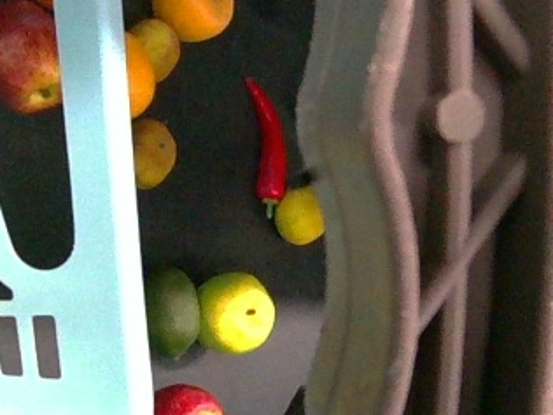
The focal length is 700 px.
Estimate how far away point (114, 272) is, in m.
0.230
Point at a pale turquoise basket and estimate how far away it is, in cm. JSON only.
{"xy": [16, 372], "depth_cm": 27.0}
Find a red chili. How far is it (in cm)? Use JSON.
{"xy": [272, 156], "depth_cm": 78.4}
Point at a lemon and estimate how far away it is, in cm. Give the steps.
Location: (237, 305)
Endpoints: (235, 272), (239, 352)
Apparent size = √((239 − 235)² + (352 − 272)²) = 80 px
Real size ≈ 7.3 cm
Depth = focal length × real size ÷ apparent size = 700 × 7.3 ÷ 80 = 63.9 cm
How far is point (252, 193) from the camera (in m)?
0.764
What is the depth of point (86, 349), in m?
0.238
